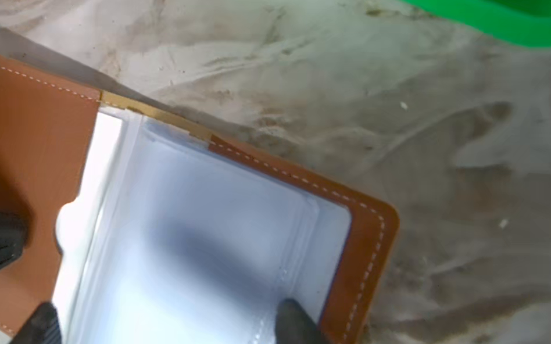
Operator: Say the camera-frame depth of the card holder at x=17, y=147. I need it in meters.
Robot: Looks like 0.132 meters.
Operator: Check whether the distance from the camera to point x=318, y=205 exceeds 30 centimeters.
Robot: No.
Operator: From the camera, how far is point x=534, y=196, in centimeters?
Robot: Estimated at 13.6 centimeters.
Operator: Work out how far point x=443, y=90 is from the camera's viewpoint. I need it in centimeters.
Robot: 13.1 centimeters or so.
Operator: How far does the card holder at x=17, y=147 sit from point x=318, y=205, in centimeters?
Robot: They're about 11.0 centimeters apart.
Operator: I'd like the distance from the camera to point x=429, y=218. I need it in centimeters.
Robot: 13.8 centimeters from the camera.
